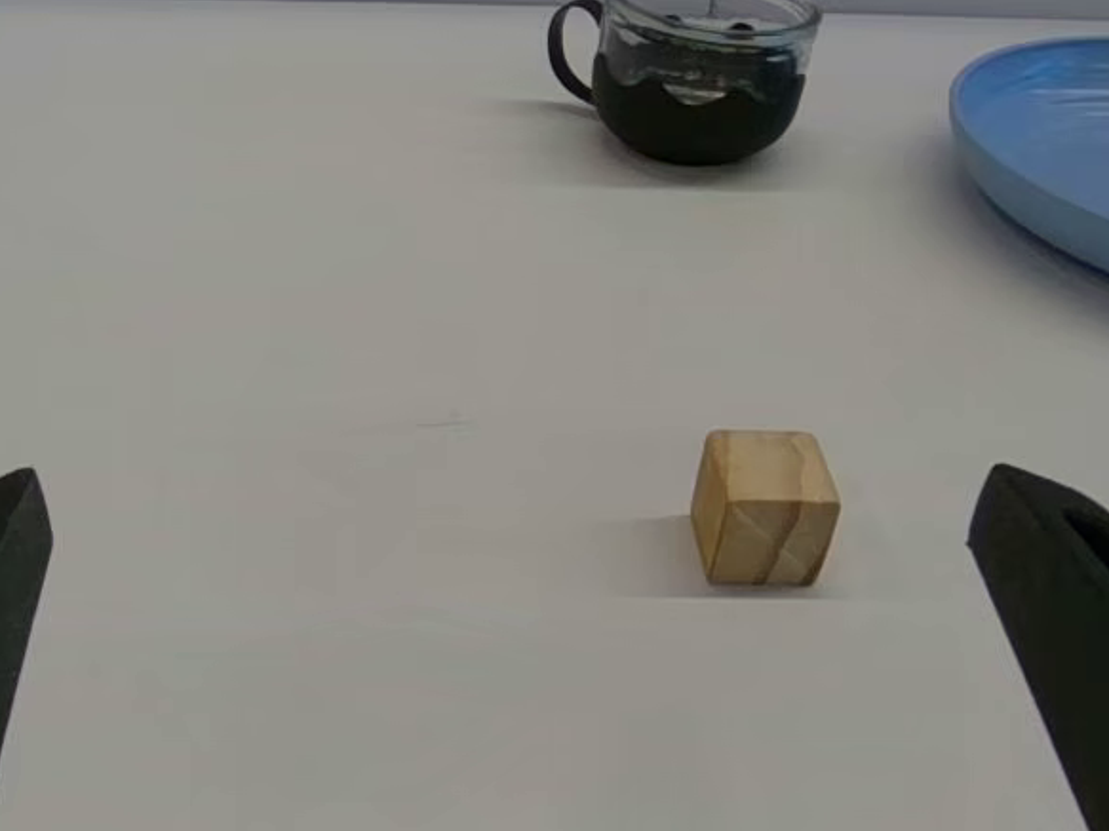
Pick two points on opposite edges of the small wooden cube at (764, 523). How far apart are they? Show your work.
Physical span ≈ 3.5 cm
Edges: (764, 430), (764, 586)
Apparent span = 586 - 430 = 156 px
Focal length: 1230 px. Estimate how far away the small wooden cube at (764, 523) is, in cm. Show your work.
Depth = focal length × physical span / apparent span = 1230 × 3.5 / 156 = 27.6 cm
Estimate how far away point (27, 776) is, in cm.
23.0
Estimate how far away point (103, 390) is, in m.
0.326
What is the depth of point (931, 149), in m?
0.462
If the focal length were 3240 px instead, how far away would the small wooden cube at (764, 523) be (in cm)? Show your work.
Depth = focal length × physical span / apparent span = 3240 × 3.5 / 156 = 72.7 cm
